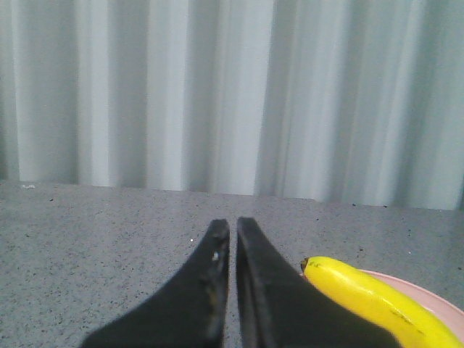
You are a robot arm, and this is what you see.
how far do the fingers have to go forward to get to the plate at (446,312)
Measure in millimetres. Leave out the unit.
195
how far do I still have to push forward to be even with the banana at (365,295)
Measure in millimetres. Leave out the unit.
182
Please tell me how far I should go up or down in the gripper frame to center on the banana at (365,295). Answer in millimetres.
174 down
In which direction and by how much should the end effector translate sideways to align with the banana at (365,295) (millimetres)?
131 right
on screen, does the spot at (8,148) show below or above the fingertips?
Above.
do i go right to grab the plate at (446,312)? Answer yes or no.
Yes.
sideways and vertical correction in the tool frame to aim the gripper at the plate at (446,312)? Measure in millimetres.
226 right and 208 down
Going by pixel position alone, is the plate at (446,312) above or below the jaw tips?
Below.
